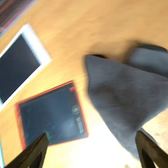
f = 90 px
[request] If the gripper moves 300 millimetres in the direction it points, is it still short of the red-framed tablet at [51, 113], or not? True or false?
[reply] False
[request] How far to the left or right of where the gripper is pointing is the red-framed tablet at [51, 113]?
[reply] Looks like 10 centimetres left.
